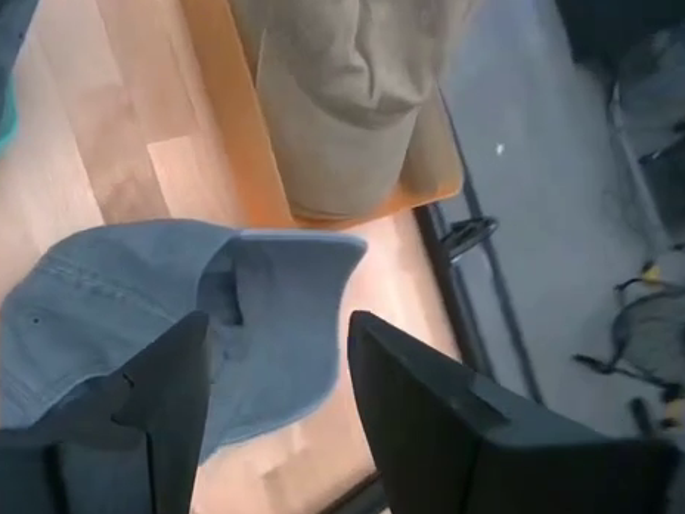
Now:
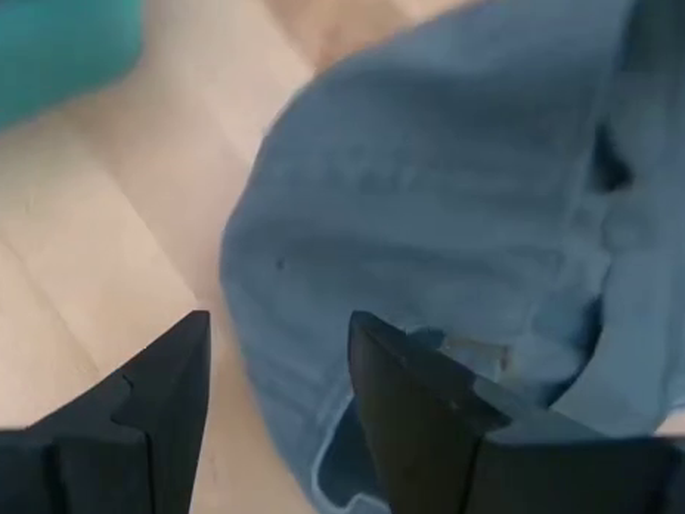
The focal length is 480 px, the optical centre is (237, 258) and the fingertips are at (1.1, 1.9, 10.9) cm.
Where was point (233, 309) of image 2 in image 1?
[0, 341]
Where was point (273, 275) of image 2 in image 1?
[31, 326]
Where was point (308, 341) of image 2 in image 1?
[39, 374]
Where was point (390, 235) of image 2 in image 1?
[102, 326]
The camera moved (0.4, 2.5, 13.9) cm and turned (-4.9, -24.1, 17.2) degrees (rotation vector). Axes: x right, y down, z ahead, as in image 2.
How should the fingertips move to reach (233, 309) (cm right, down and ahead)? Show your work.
In image 1: (0, 341)
Lens distortion: small, but the point shifts too little to triangulate reliably
Depth by eye ≈ 17.2 cm
Right of the camera = (x - centre x) × depth / focal length = (233 - 237) × 17.2 / 480 = -0.1 cm
Down from the camera = (y - centre y) × depth / focal length = (309 - 258) × 17.2 / 480 = 1.8 cm
Offset = (right, down, depth) - fingertips = (-0.1, 1.8, 17.2) - (1.1, 1.9, 10.9) = (-1.2, -0.1, 6.3) cm
Would the fingertips close on that exact spot? no
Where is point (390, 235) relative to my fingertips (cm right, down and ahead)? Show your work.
In image 1: (102, 326)
Lens distortion: small
Corrected for the turn = (102, 326) rotated by (4.9, 24.1, -17.2) degrees = (325, 289)
Disparity in x = 325 - 390 = -65 px
Pixels from centre = 325 - 237 = 88 px
Depth = (focal length × move right - pixels from centre × move ahead) / disparity = (480 × 0.4 - 88 × 13.9) / (-65) = (192 - 1223.2) / (-65) = -1031.2 / (-65) = 15.9 cm
Right of the camera = (x - centre x) × depth / focal length = (390 - 237) × 15.9 / 480 = 5.1 cm
Down from the camera = (y - centre y) × depth / focal length = (235 - 258) × 15.9 / 480 = -0.8 cm
Offset = (right, down, depth) - fingertips = (5.1, -0.8, 15.9) - (1.1, 1.9, 10.9) = (4.0, -2.7, 5.0) cm
Would the fingertips close on that exact spot? no
